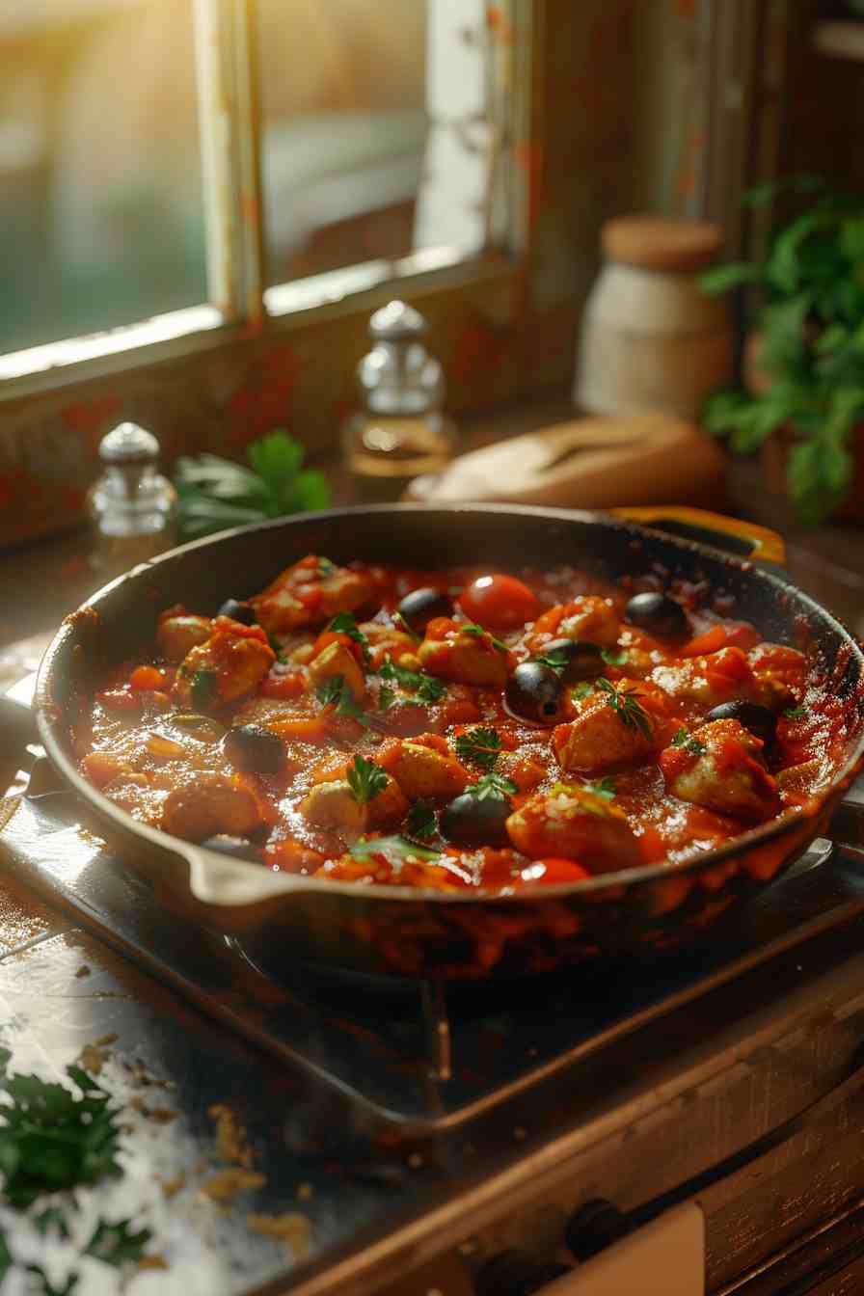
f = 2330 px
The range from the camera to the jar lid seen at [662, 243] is 1.300 meters.
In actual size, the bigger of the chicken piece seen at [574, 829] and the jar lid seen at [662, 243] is the jar lid.
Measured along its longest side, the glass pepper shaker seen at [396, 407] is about 0.101 meters.
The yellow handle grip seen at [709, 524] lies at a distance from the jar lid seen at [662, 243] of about 0.333 meters.
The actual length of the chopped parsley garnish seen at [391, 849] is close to 0.030 meters.
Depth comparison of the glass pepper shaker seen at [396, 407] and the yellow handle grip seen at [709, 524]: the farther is the glass pepper shaker.
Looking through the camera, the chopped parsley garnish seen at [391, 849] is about 0.805 meters away.
